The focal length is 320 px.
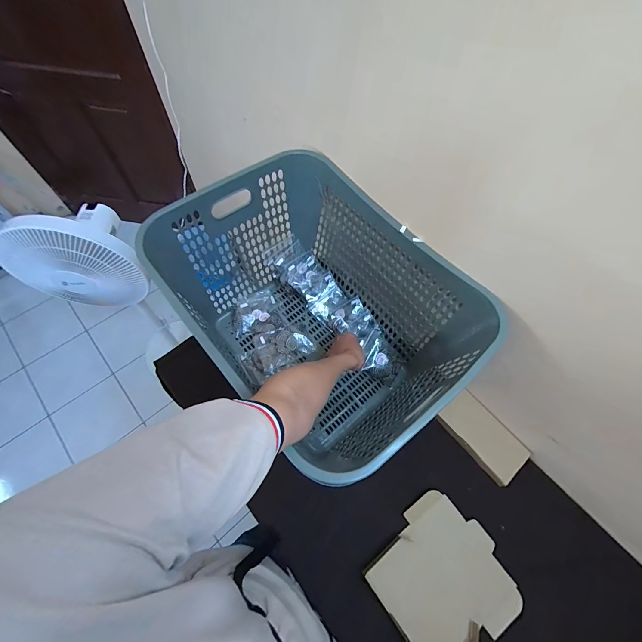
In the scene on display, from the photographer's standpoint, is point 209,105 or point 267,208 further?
point 209,105

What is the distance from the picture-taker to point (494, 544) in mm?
660

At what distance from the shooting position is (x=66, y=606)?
0.139m

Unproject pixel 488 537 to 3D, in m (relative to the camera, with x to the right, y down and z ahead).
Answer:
(0.351, 0.453, 0.666)

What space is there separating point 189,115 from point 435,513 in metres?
1.359

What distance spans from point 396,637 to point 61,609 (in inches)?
27.64

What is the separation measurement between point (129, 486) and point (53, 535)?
0.138 feet

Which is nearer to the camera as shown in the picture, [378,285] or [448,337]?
[448,337]

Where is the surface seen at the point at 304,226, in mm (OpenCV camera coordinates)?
(-43, -251, 847)

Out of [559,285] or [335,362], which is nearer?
[335,362]

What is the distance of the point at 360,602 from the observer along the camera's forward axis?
62.2 centimetres

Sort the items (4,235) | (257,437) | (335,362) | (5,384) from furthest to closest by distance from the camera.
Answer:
1. (5,384)
2. (4,235)
3. (335,362)
4. (257,437)

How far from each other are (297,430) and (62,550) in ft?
0.808

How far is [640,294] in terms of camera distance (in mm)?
576

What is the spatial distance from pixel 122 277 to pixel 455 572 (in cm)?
117.1

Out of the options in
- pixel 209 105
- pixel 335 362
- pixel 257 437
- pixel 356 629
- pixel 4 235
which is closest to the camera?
pixel 257 437

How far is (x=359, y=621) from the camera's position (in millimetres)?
612

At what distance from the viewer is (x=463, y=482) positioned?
2.323 feet

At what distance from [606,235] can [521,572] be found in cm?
68.7

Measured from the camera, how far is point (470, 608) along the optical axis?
612 mm

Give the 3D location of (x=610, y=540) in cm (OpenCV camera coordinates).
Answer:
(59.8, 45.4, 65.7)

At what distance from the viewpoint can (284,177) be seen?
27.78 inches

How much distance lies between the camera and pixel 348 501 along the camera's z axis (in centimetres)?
70.0
